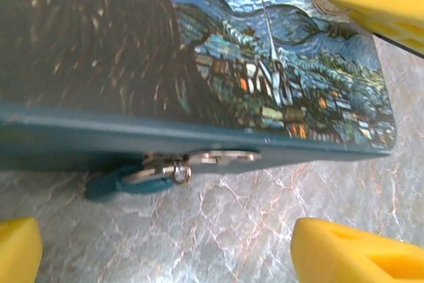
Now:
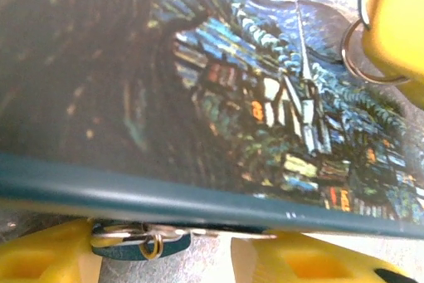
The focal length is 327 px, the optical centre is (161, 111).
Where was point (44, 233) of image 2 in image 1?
on the gripper
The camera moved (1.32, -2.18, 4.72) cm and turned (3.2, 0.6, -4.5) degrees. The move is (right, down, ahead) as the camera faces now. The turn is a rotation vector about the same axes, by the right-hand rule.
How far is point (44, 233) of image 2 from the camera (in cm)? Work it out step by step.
Same point in image 1: it moves with the camera, so can't triangulate
Estimated depth ≈ 7.9 cm
